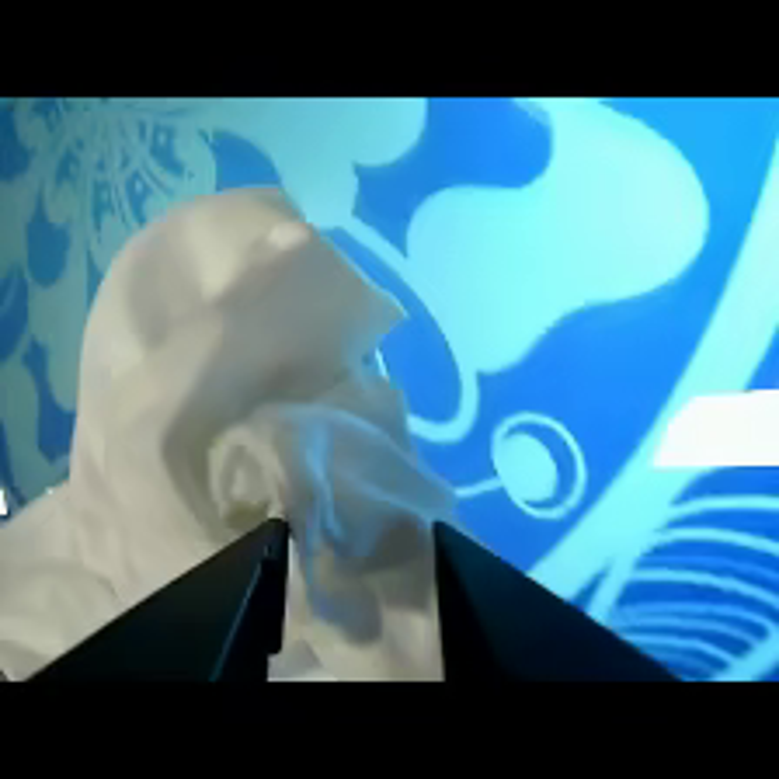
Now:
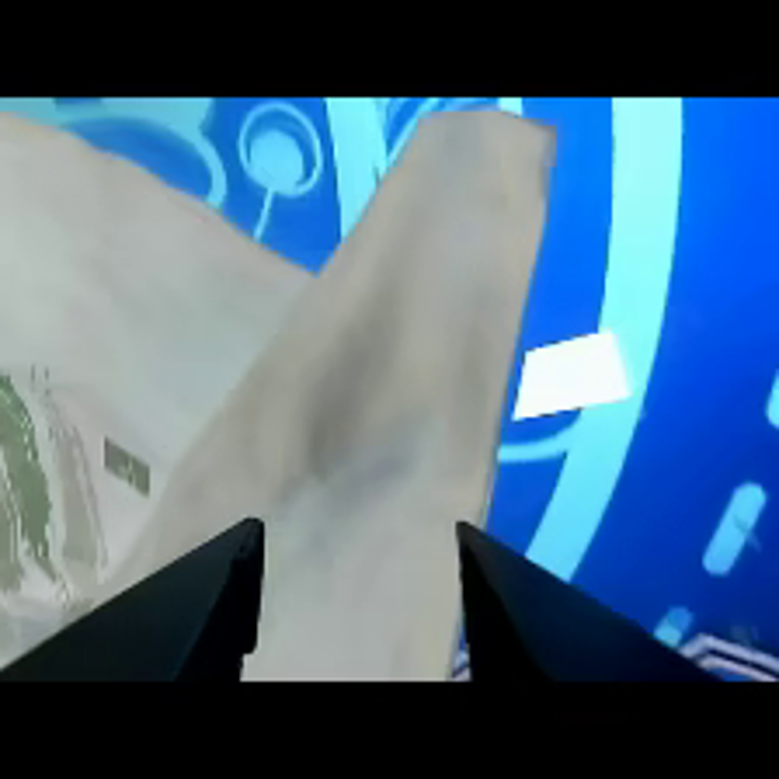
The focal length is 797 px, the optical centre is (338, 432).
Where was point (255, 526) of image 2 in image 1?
on the gripper
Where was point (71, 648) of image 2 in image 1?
on the gripper
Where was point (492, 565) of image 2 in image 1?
on the gripper
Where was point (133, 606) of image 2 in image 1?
on the gripper
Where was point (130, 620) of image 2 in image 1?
on the gripper
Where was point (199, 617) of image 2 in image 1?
on the gripper
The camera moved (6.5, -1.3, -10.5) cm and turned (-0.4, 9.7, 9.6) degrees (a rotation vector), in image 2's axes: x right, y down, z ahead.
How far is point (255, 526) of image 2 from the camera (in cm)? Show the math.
Same point in image 1: it moves with the camera, so can't triangulate
Depth ≈ 16.2 cm
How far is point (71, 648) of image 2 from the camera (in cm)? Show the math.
Same point in image 1: it moves with the camera, so can't triangulate
Depth ≈ 10.9 cm
